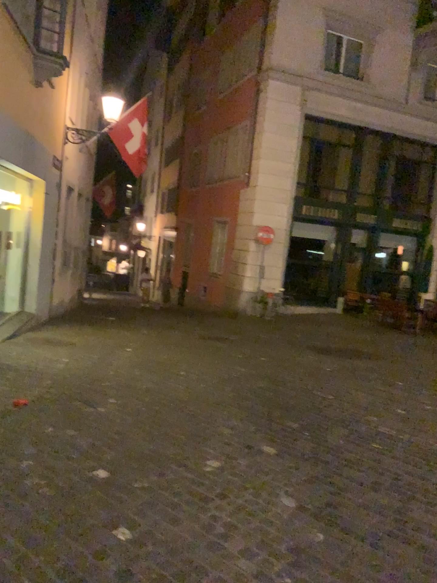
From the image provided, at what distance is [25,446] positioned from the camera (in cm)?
343

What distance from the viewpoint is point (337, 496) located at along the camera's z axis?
10.3 feet

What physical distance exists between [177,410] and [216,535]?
2.01 m

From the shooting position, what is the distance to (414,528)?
2873 mm

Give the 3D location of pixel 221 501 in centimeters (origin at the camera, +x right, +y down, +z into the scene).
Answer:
(2, 130, 294)

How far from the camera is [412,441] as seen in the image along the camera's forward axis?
4.25 meters

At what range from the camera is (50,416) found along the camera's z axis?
13.2ft

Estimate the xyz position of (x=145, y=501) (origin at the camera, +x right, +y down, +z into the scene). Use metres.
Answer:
(-0.42, 1.26, 2.85)

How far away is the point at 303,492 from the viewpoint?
316 centimetres

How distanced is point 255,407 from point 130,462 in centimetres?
181

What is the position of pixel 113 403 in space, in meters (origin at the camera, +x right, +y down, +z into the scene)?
(-0.97, 1.10, 4.53)

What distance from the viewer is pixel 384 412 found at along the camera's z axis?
4961mm

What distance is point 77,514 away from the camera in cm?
264

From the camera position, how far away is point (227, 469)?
3396 mm
